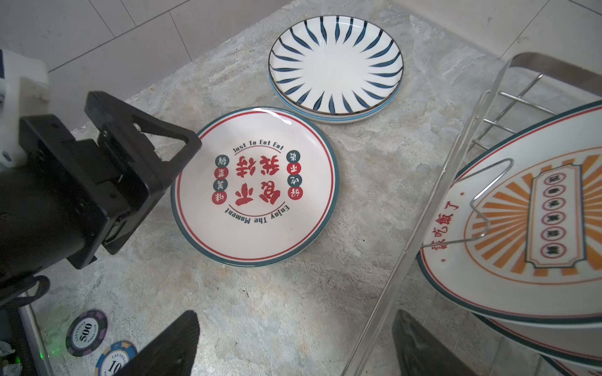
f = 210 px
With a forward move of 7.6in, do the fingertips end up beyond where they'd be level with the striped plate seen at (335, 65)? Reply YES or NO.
NO
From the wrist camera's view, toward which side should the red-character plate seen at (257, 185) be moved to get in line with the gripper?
right
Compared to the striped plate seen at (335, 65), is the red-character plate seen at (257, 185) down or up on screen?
down
